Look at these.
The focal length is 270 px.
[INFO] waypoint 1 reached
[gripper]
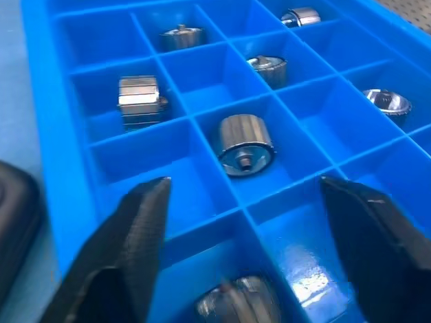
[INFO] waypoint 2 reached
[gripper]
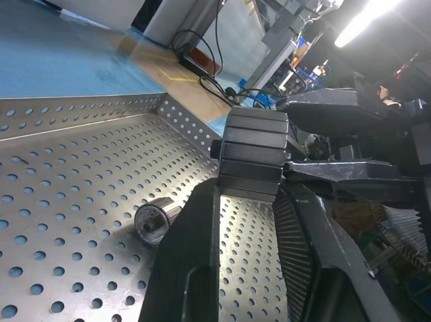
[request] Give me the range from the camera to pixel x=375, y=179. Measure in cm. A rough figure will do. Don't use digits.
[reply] Twelve centimetres
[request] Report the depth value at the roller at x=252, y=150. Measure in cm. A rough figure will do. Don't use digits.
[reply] Ten centimetres
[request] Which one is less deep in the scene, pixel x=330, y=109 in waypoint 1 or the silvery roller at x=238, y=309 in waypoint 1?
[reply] The silvery roller at x=238, y=309 in waypoint 1
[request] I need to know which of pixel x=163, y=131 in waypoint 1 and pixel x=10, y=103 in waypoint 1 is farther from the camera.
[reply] Pixel x=10, y=103 in waypoint 1
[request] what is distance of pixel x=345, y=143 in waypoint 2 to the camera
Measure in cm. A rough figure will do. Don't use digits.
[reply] Sixteen centimetres
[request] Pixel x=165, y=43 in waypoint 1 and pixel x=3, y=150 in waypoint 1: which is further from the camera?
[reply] Pixel x=165, y=43 in waypoint 1
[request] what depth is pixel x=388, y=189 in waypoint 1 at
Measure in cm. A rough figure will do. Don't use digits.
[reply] Fifteen centimetres
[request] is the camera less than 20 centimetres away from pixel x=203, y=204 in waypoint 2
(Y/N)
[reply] Y
